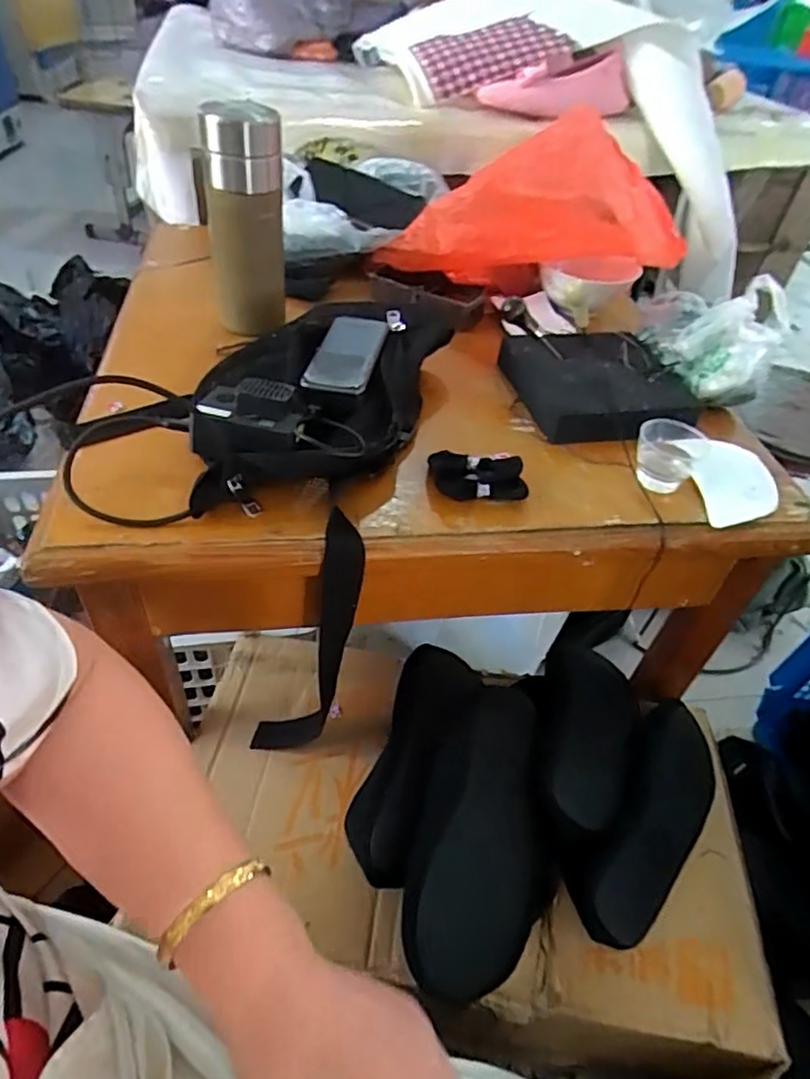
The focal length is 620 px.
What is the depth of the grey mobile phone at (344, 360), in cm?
54.2
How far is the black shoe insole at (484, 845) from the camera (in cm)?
53.5
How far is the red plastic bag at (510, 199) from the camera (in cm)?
69.2
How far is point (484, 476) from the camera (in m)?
0.486
